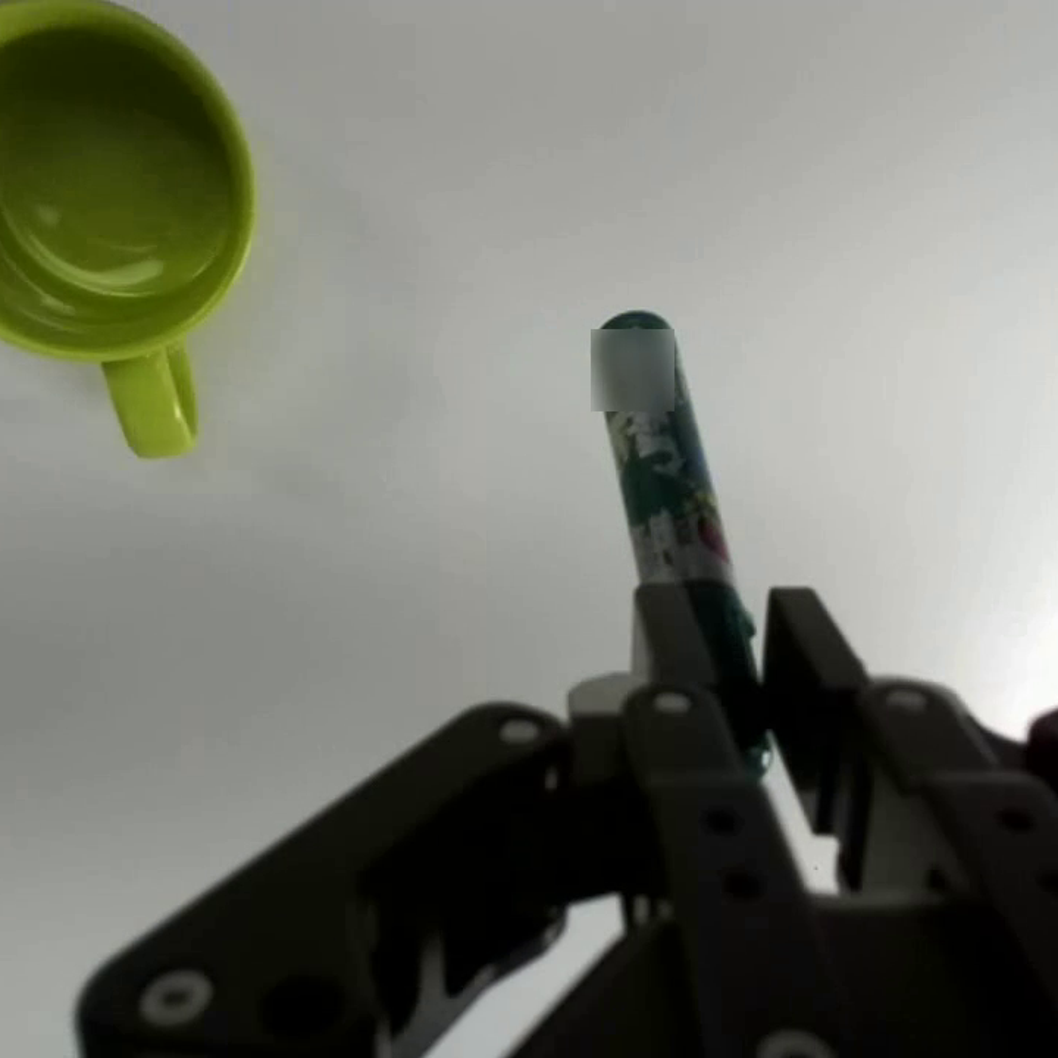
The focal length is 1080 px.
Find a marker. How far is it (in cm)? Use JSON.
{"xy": [675, 500], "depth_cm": 18.8}
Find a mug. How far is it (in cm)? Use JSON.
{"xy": [93, 193], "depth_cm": 34.5}
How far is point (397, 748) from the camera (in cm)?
44.1
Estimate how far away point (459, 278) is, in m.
0.388
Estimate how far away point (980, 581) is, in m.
0.485
